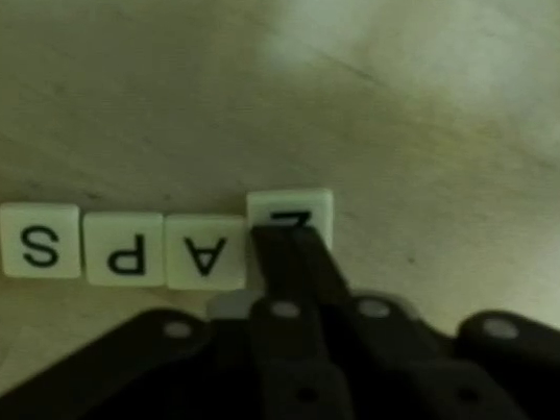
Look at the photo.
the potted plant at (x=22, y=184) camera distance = no potted plant visible
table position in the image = (x=459, y=51)
